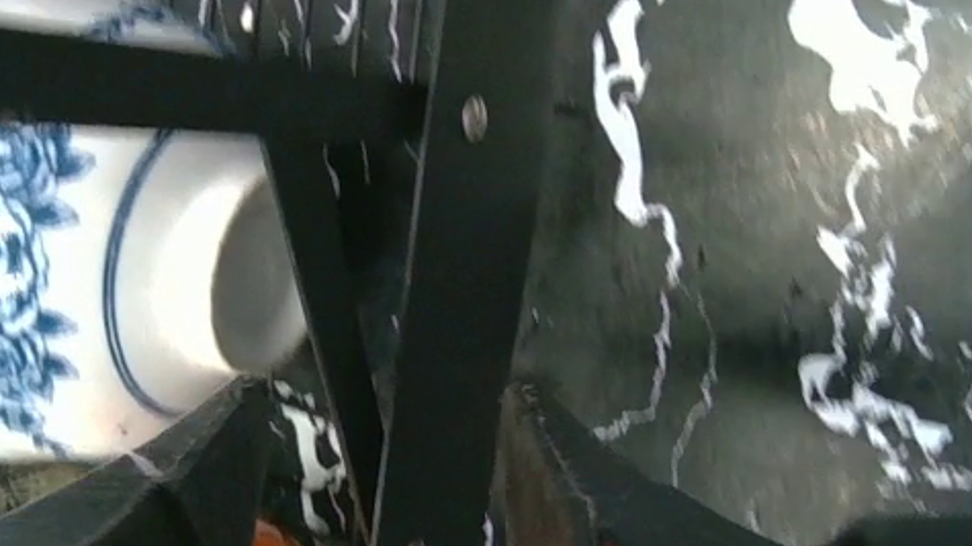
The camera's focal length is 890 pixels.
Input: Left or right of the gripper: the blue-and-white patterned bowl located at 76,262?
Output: Left
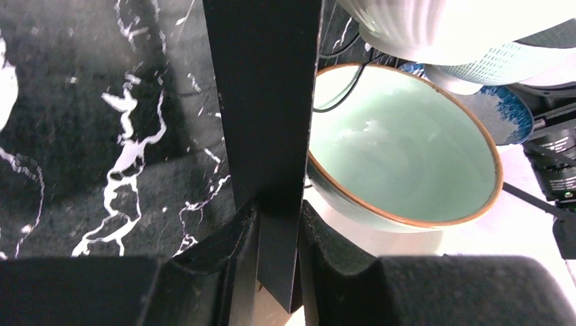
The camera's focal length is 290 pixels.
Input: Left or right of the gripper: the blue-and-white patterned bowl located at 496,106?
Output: Right
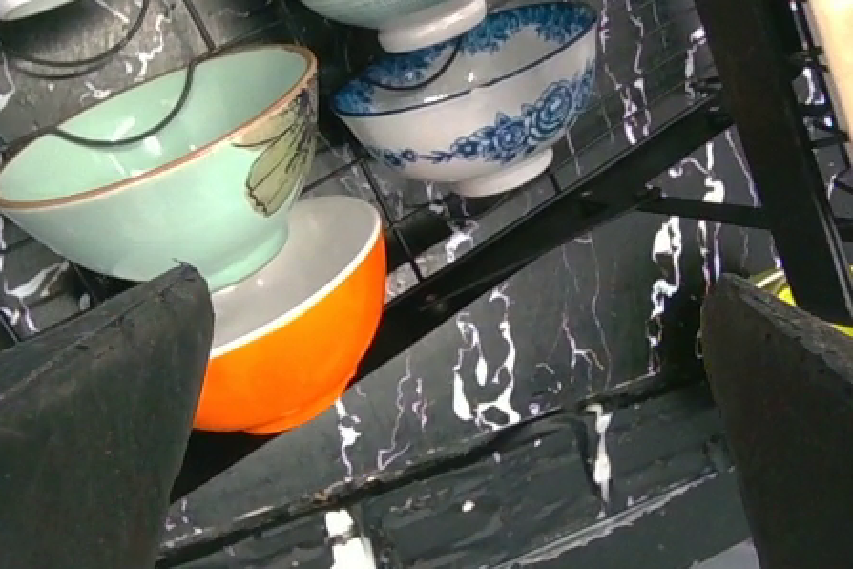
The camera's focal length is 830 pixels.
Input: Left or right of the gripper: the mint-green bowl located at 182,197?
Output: Left
